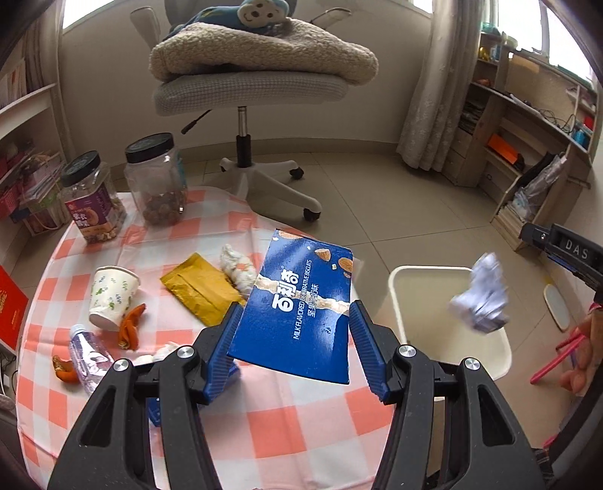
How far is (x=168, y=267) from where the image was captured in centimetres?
32.7

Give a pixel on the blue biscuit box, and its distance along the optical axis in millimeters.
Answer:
(302, 302), 116 millimeters

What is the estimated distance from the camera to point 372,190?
1033mm

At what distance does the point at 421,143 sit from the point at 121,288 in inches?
55.82

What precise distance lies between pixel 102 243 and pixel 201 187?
10.34 inches

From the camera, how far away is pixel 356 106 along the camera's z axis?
3.708ft

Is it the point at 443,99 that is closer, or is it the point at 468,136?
the point at 443,99

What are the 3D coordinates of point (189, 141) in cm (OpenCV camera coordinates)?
(-58.4, -58.7, 106.4)

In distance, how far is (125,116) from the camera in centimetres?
80.1

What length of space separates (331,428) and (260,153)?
1288 millimetres

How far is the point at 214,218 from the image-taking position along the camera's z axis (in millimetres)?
410

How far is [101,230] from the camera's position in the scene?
33.4 cm

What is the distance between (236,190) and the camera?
73.7cm

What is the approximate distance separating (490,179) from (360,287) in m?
1.48

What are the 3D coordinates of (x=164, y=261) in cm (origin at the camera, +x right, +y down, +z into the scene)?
(-21.4, 1.8, 33.4)

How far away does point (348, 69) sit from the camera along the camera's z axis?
0.43 m

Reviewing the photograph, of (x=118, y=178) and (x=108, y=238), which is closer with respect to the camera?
(x=108, y=238)

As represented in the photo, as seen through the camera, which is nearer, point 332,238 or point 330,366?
point 330,366
